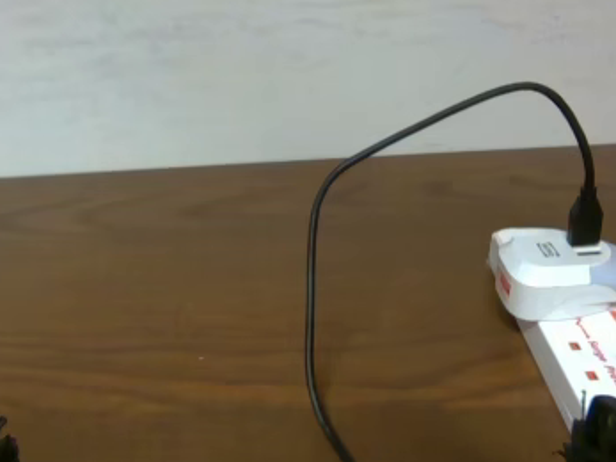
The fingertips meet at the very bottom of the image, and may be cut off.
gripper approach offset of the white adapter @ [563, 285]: 21 cm
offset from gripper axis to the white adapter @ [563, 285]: right by 16 cm / down by 8 cm
